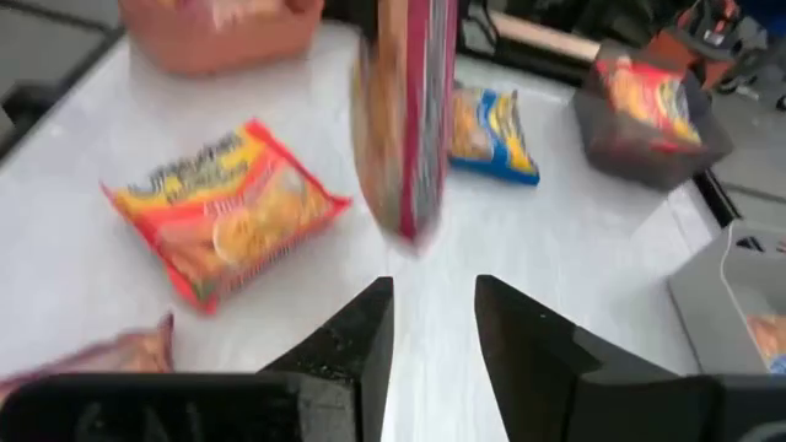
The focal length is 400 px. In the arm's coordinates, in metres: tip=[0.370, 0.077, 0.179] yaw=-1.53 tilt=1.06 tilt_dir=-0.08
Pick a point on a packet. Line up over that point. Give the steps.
Packet: pixel (405, 135)
Where the gripper would land: (351, 433)
Error right in the image ≈ -0.004 m
Error up in the image ≈ 0.082 m
Image right, in the arm's axes = (cos(yaw), sin(yaw)) = (cos(-1.53), sin(-1.53)) = (0.041, -0.999)
Image up, in the arm's axes = (-sin(yaw), cos(yaw)) = (0.999, 0.041)
Move = error right × image right + error up × image up = -0.004 × (0.041, -0.999) + 0.082 × (0.999, 0.041) = (0.082, 0.007) m
New position = tip + move = (0.370, 0.077) + (0.082, 0.007) = (0.452, 0.084) m
Length of the move = √(0.082² + 0.007²) = 0.082 m
Lined up to begin with (within 0.02 m)? 0.082 ≥ 0.02, so no
